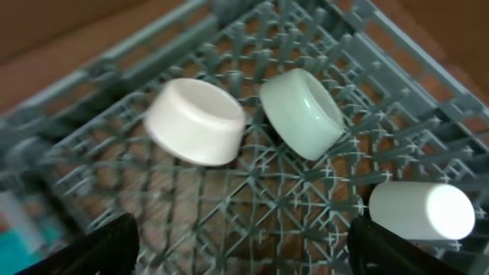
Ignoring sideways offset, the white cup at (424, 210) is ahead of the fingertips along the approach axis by 0.130 meters.
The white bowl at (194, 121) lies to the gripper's left.
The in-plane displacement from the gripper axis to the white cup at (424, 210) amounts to 0.189 meters to the right and 0.105 meters down.
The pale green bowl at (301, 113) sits 0.187 meters from the gripper's fingertips.
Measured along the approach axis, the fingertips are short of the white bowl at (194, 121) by 0.160 meters.
